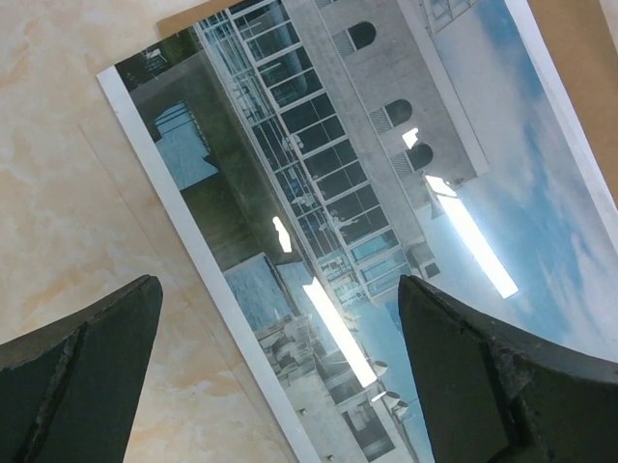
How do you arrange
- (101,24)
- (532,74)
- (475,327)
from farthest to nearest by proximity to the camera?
1. (532,74)
2. (101,24)
3. (475,327)

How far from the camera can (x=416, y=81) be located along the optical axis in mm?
305

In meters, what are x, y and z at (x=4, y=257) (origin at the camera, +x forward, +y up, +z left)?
(0.276, -0.018, 0.214)

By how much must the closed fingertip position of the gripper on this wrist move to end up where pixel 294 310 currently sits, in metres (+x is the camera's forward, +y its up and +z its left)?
(0.154, -0.038, 0.000)

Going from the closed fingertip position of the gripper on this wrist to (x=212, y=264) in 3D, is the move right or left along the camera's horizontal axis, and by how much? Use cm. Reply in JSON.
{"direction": "left", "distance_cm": 5.8}

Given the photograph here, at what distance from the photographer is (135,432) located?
0.294m

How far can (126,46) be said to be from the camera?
280mm

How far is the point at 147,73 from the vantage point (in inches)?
11.04

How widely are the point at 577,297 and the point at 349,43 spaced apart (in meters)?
0.256

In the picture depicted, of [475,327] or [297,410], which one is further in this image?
[297,410]

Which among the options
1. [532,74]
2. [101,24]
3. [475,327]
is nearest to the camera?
[475,327]

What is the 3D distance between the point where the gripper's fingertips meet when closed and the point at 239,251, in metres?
0.152

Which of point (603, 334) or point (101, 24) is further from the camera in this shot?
point (603, 334)

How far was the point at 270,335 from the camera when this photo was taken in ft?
0.988

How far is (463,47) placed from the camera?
0.308 m

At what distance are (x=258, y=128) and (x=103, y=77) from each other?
0.368 feet

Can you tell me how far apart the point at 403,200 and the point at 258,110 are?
0.122 m

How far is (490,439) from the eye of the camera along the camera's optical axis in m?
0.088

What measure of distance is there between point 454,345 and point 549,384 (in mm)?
35

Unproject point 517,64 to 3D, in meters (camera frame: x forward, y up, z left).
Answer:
(0.315, 0.123, -0.151)

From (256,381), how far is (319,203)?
0.138m

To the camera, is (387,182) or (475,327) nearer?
(475,327)

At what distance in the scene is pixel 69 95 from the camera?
0.277 metres

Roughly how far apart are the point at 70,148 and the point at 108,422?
237mm

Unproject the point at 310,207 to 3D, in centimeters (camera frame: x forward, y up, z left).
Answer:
(30.0, 1.7, 0.0)

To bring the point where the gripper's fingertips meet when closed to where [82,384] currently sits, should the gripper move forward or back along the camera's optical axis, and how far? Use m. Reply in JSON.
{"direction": "back", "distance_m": 0.063}

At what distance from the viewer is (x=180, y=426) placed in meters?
0.298
